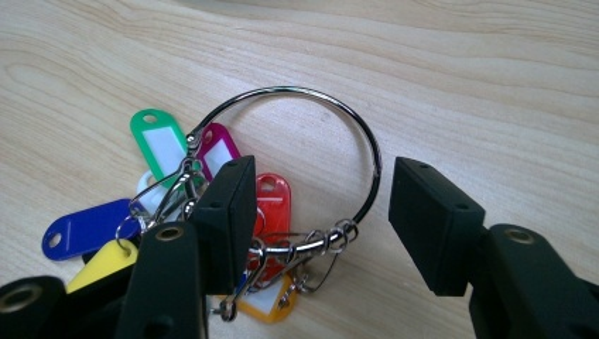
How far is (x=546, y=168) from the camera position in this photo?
0.145 metres

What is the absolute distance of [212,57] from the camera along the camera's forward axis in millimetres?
169

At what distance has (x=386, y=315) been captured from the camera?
12.9 cm

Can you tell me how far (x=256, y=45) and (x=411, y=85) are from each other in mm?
87

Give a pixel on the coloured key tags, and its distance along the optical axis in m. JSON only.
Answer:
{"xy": [163, 144], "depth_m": 0.146}

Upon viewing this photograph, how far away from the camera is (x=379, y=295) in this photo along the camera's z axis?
131 millimetres

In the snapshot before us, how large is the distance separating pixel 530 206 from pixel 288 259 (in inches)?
4.54

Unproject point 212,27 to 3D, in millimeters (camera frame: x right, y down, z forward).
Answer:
(-49, -81, 175)

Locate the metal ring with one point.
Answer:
(297,165)

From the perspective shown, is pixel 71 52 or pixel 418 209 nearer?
pixel 418 209

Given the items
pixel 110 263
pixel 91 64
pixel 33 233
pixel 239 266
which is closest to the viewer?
pixel 239 266

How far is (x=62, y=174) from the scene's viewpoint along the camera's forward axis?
0.152 meters

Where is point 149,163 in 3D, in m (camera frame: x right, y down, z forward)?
(-0.068, -0.003, 0.139)

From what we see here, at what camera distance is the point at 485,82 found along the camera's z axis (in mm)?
159

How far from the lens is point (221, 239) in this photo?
7.4cm

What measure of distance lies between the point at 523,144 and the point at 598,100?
4.7 cm

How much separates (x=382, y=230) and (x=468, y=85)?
90 millimetres

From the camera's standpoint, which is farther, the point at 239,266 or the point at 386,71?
the point at 386,71

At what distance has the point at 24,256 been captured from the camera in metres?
0.141
